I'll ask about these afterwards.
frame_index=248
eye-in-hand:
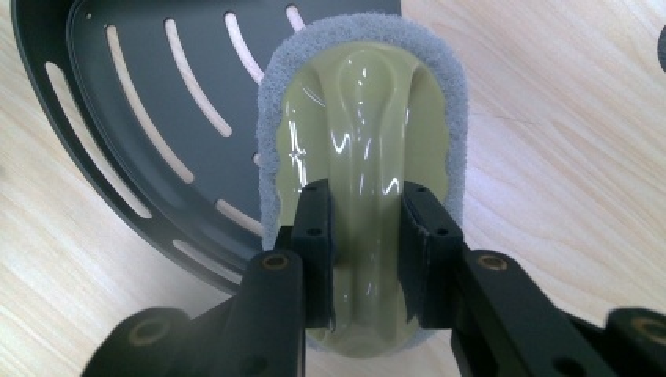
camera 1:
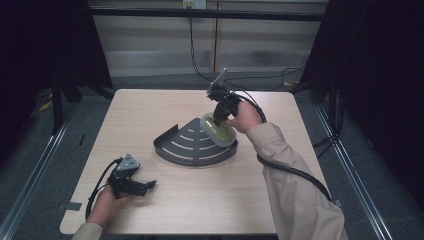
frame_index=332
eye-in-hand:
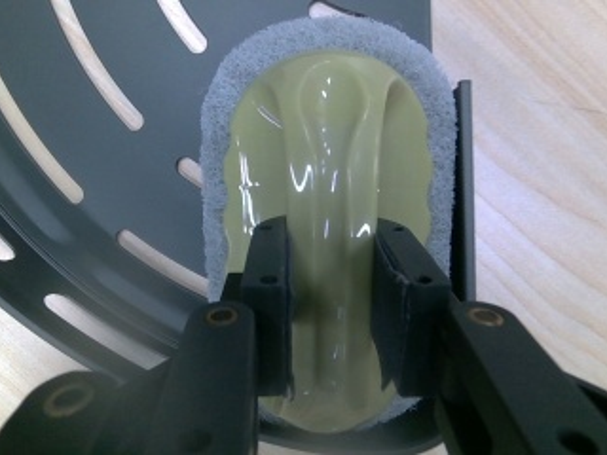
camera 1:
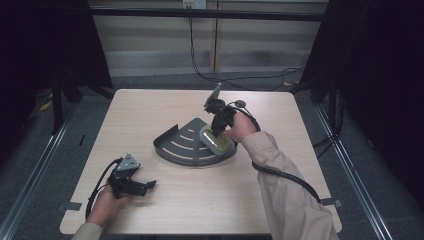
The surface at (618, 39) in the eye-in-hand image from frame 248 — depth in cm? 21.4 cm.
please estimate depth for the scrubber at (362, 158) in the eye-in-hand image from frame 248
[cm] 9.4 cm or so.
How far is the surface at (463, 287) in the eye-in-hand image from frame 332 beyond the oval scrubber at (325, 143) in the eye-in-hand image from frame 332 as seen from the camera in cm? 2.3 cm.
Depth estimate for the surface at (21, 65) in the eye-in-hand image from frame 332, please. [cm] Looks like 16.7 cm.
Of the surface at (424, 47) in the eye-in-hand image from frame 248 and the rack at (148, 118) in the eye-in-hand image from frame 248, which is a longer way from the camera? Farther: the rack at (148, 118) in the eye-in-hand image from frame 248
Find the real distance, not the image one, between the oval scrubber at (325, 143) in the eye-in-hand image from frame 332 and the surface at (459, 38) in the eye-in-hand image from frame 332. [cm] roughly 10.5 cm
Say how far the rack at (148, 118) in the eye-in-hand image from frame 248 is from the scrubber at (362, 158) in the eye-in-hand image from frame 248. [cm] Roughly 19.3 cm in a straight line.
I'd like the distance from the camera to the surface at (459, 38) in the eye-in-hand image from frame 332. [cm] Its depth is about 16.2 cm.
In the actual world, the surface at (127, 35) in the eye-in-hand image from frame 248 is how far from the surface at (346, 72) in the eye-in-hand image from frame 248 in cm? approx 20.5 cm
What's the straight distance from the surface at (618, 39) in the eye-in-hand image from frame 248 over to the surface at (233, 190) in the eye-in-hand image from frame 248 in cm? Just about 26.5 cm.
